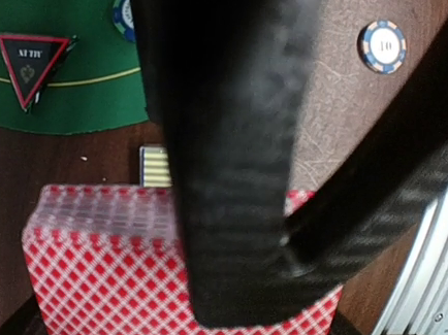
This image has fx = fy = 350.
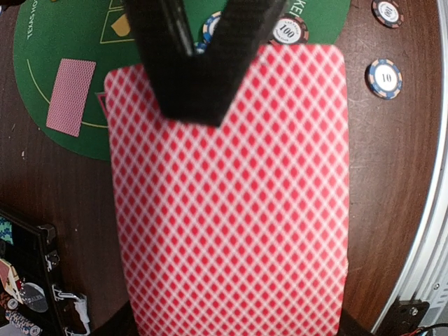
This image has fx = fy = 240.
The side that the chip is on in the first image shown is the right.
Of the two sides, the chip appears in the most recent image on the right.
